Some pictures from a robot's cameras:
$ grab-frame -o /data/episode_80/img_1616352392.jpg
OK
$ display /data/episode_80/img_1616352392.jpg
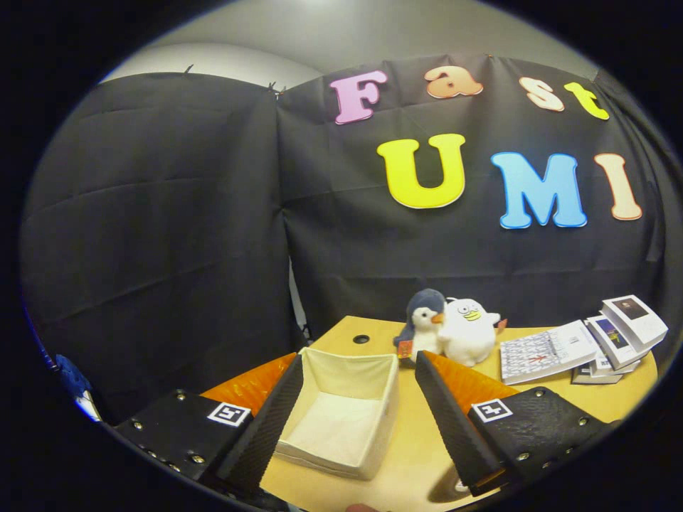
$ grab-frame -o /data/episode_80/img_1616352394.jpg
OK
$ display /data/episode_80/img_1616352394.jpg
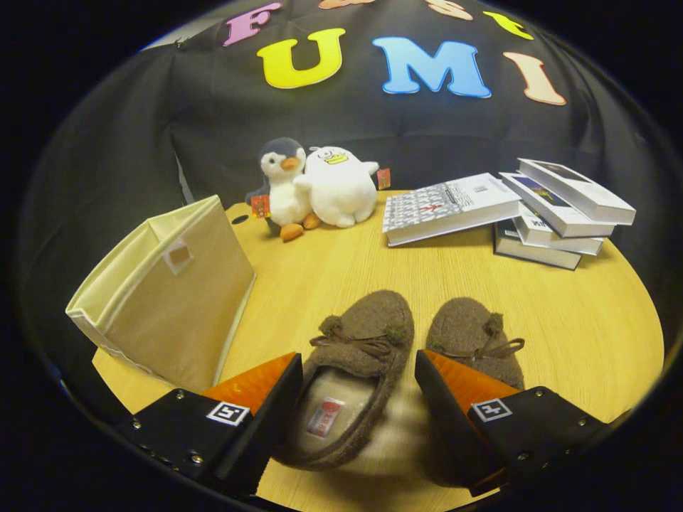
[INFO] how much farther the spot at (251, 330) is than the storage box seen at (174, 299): 4.0 inches.
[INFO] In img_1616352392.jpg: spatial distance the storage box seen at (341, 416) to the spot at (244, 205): 30.3 inches.
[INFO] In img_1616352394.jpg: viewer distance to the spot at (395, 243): 15.4 inches.
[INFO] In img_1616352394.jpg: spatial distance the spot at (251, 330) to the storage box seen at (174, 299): 5.2 inches.
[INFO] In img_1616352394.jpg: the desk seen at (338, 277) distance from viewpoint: 14.0 inches.
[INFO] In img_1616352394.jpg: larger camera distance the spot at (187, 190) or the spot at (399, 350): The spot at (187, 190).
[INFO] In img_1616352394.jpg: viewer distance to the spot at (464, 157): 22.6 inches.
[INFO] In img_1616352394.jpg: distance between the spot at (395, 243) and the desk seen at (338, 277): 4.8 inches.
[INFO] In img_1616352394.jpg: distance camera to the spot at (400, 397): 6.9 inches.
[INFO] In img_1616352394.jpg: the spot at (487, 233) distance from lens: 14.4 inches.
